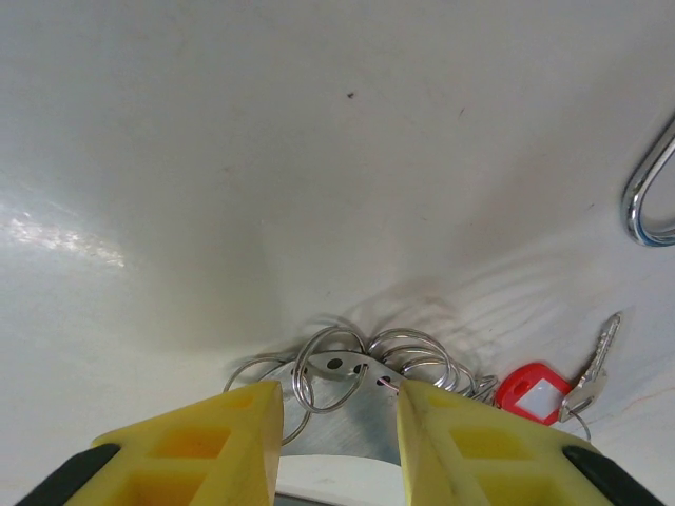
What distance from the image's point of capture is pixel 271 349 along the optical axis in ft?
0.34

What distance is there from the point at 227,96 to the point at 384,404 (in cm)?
10.4

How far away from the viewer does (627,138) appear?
0.10 m

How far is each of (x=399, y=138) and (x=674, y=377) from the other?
0.651ft

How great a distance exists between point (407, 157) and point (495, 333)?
72mm

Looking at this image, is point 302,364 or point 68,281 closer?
point 68,281

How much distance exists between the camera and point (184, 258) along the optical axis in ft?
0.28

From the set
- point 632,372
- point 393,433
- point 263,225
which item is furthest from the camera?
point 632,372

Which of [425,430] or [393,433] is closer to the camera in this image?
[425,430]

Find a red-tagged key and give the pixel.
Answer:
[538, 390]

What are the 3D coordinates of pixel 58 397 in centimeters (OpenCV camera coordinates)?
(-6.3, 3.3, 9.4)

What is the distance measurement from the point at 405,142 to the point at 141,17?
0.05m

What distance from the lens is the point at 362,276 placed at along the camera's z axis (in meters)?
0.10

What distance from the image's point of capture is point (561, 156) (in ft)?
0.32

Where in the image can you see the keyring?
(344, 416)

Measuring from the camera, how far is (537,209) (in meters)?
0.11

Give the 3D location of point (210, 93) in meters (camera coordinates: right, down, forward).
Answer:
(-0.021, -0.027, 0.069)

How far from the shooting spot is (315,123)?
7.7cm

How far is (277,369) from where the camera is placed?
4.29 inches
